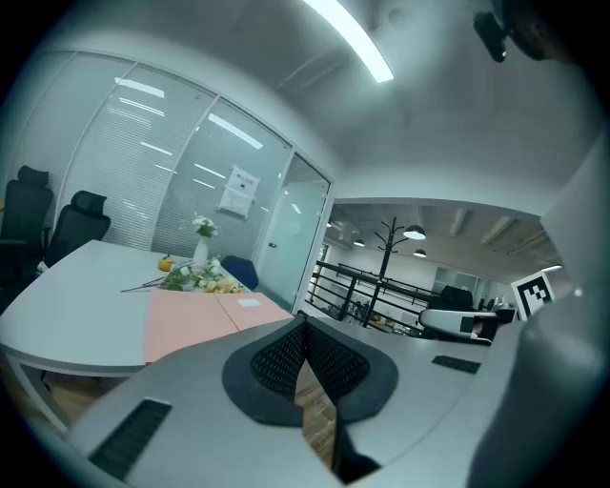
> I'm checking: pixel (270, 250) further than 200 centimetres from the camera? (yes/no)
Yes.
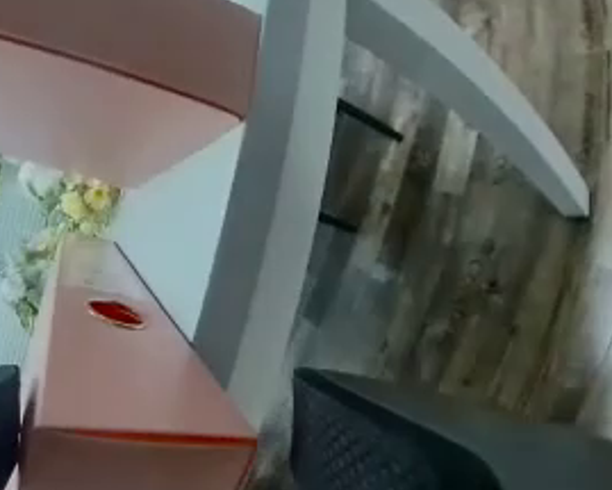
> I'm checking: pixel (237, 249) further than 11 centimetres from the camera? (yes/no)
Yes.
